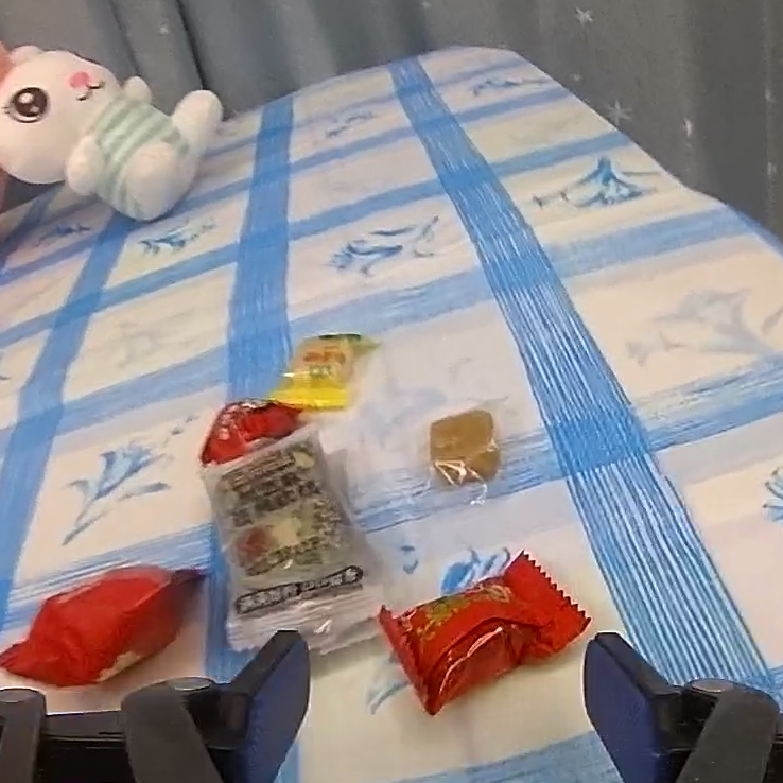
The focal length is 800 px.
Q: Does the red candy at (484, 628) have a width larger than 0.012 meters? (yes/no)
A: yes
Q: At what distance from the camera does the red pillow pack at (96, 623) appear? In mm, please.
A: 206
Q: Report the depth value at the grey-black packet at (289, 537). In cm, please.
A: 22.3
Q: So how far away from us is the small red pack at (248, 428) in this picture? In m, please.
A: 0.279
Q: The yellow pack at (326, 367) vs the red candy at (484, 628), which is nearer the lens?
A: red candy
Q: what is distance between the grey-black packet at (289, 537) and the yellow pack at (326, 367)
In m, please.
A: 0.102
